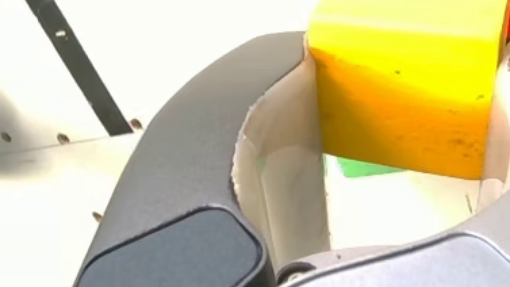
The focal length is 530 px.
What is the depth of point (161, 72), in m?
0.284
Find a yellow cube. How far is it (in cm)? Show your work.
Location: (409, 31)
Edge pixels: (309, 42), (495, 69)
Size in the image = √((495 - 309)² + (69 - 42)²) = 188 px
Physical size ≈ 3.7 cm
Depth = focal length × physical size / size in the image = 530 × 3.7 / 188 = 10.4 cm
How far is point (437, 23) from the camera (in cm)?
10.1
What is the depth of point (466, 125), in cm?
10.6
